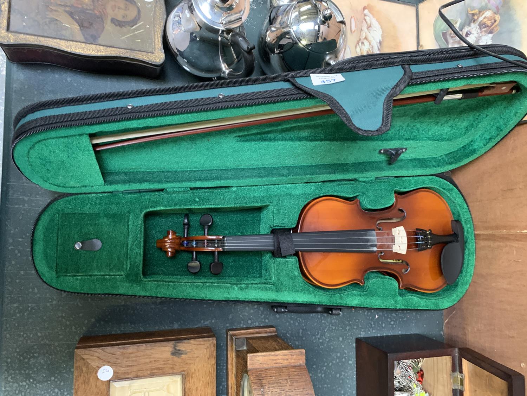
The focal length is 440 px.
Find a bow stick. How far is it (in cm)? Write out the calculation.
Pixel: (290, 113)
Edge pixels: (93, 142), (514, 85)
Apparent span = √((514 − 93)² + (142 − 85)²) = 425 px
Physical span ≈ 58.1 cm
Distance = focal length × physical span ÷ apparent span = 440 × 58.1 ÷ 425 = 60.2 cm
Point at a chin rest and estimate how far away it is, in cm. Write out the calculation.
Pixel: (453, 254)
Edge pixels: (448, 284), (459, 221)
Apparent span = √((459 − 448)² + (284 − 221)²) = 64 px
Physical span ≈ 10.1 cm
Distance = focal length × physical span ÷ apparent span = 440 × 10.1 ÷ 64 = 69.4 cm
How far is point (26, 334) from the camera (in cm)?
69.8
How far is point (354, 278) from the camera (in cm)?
69.1
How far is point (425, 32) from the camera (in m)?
0.852
